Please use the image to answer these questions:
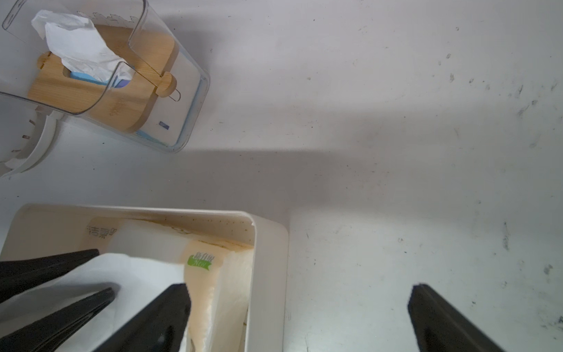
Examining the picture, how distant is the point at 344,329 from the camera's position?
207 mm

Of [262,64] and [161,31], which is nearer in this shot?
[161,31]

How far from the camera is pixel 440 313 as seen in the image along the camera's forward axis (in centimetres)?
7.4

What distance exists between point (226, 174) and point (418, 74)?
0.774 ft

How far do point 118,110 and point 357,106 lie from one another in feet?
0.810

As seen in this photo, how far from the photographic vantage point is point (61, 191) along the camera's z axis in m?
0.331

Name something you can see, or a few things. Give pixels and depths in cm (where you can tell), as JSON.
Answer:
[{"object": "end wall", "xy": [268, 281]}, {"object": "sheet", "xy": [144, 270], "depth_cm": 16.7}]

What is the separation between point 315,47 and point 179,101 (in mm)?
172

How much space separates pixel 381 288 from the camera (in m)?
0.205

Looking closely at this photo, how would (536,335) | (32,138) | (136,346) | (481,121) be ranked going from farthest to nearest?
(32,138)
(481,121)
(536,335)
(136,346)

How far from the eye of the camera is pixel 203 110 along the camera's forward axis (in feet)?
0.984

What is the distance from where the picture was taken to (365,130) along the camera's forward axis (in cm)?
23.9

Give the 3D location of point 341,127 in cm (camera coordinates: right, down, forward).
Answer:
(6.6, -5.0, 24.7)

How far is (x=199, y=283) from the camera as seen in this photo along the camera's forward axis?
0.172 m

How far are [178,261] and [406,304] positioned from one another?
0.188 m

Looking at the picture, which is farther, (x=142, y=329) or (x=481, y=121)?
(x=481, y=121)

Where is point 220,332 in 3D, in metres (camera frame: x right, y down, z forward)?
(-0.044, 0.107, 0.180)

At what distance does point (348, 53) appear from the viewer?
0.264m
